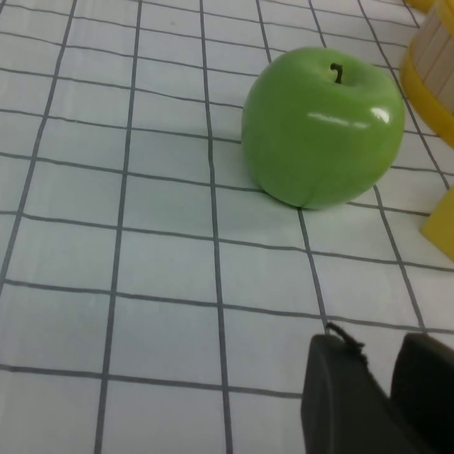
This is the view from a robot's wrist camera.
Q1. What width must the gripper clear to close on the green apple (inches)? Number only.
A1. 3.0

Q2. Depth estimate for the green apple, please. [inches] Number only.
A2. 10.3

